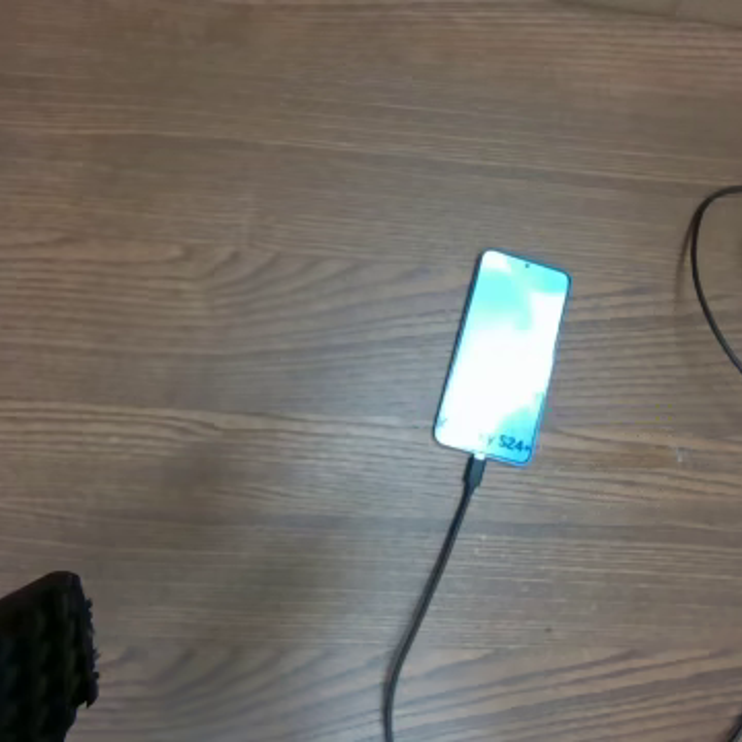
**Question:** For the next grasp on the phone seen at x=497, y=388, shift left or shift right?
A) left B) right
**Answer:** B

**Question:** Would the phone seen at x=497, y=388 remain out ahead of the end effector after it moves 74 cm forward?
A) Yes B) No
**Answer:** B

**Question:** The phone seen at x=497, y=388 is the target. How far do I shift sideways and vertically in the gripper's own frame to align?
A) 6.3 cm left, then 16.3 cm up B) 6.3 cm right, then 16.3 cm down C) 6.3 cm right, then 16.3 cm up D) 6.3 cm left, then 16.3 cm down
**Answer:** B

